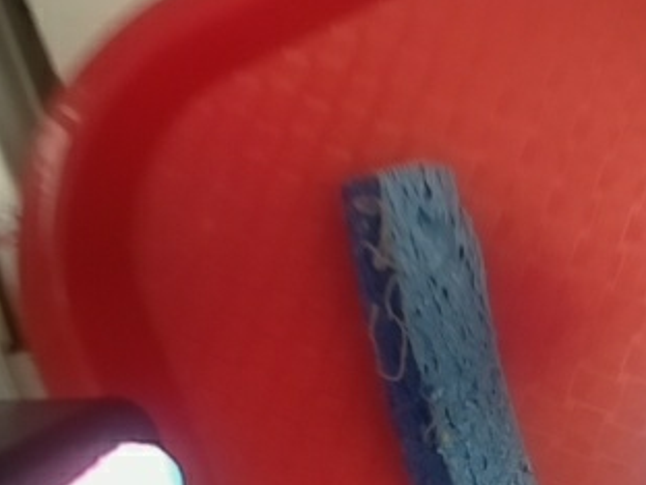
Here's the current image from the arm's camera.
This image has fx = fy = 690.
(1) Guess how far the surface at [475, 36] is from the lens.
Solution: 14.2 cm.
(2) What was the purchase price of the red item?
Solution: The photo cannot show its price.
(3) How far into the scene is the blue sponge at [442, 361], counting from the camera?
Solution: 12.8 cm.
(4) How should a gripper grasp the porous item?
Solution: Gently, across its narrow sides.
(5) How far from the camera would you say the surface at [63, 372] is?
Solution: 14.3 cm.
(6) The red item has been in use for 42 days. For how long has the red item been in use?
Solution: 42 days.
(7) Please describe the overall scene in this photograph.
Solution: A porous, two-tone blue object resembling a strip of sponge lies on a red surface with a raised, curved rim. Pale, loose threads cling to its darker side. A dark object with a bright, shiny area intrudes at the lower left corner, and the image is somewhat blurred.
